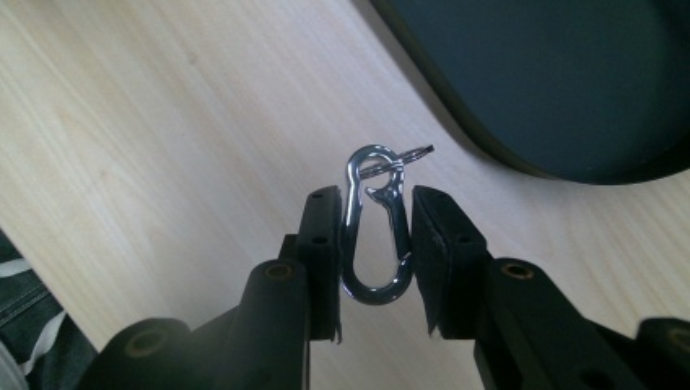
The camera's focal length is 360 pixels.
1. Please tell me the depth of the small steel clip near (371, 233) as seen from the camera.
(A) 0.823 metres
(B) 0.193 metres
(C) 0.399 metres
B
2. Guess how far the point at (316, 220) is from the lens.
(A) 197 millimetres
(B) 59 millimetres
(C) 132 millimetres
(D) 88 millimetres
D
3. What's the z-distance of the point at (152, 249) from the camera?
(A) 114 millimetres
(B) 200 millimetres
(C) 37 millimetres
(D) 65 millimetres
B
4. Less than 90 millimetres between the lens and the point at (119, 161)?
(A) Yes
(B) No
B
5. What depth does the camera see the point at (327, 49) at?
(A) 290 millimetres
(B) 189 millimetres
B
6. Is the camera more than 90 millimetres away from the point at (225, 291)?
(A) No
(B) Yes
B
